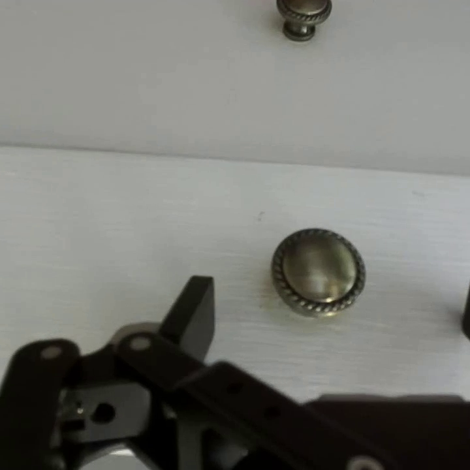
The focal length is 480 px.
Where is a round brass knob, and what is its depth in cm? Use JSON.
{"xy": [318, 269], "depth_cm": 17.4}
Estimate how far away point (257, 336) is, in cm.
18.0
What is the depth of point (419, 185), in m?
0.213
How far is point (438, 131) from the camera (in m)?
0.232
